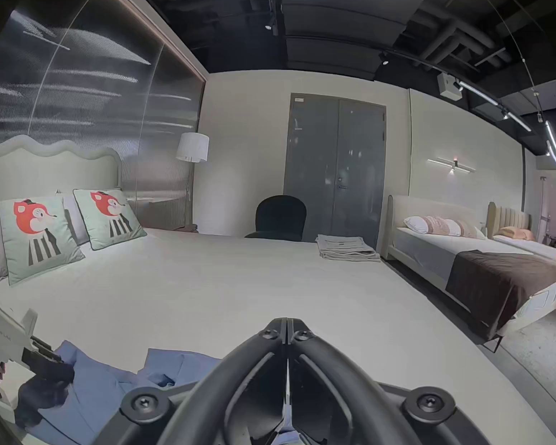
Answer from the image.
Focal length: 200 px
(1) What's the distance from my viewpoint to point 391,98? Use m. Number only.
Solution: 2.45
(2) camera distance: point 198,199 less than point 234,304?
Solution: no
(3) Is it more than 1 metre from the camera to point 224,170?
Solution: yes
(4) How far would I have to move to get from point 385,169 to point 334,219 in a straight line? Use m. Number only.
Solution: 1.08
(5) Distance, point 430,201 to point 234,304? Use m. Number only.
Solution: 3.07
